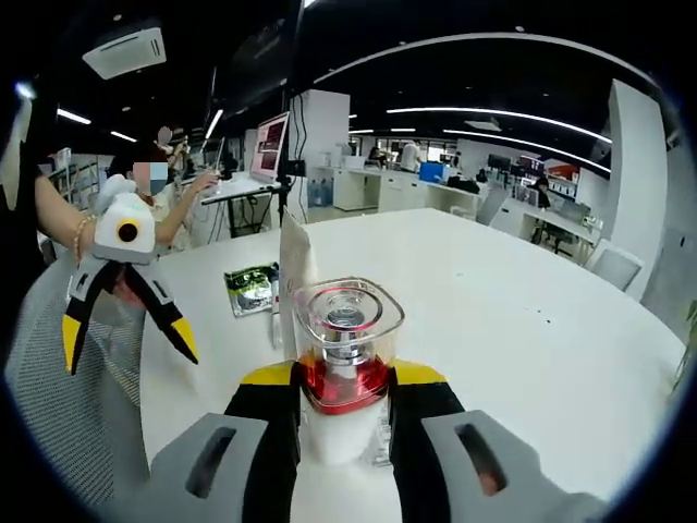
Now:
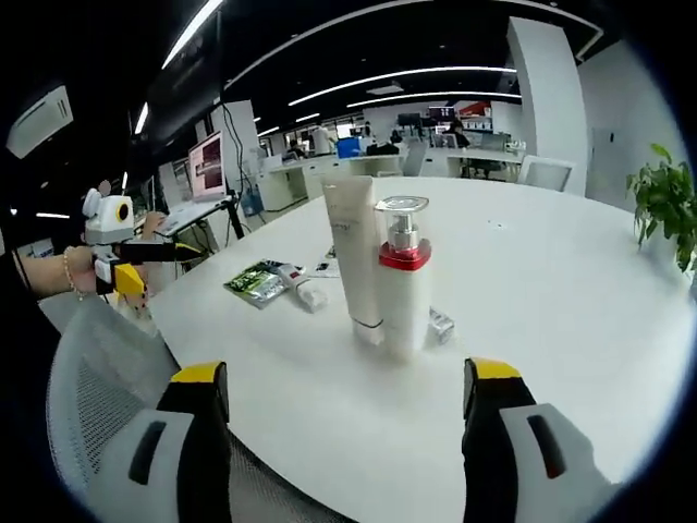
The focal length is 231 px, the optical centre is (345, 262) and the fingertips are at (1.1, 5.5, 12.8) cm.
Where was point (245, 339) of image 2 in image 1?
[203, 342]
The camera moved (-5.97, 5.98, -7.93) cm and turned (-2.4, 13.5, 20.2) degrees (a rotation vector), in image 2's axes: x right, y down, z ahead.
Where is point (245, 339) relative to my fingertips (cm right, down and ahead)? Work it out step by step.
Match in image 1: (203, 342)
Lens distortion: too large to triangulate
Estimated depth: about 30.1 cm
Right of the camera: about -14.5 cm
Down from the camera: about 11.1 cm
From the fingertips = (right, down, depth) - fingertips = (-14.5, 11.1, 30.1) - (1.1, 5.5, 12.8) = (-15.6, 5.6, 17.3) cm
Between the fingers? no
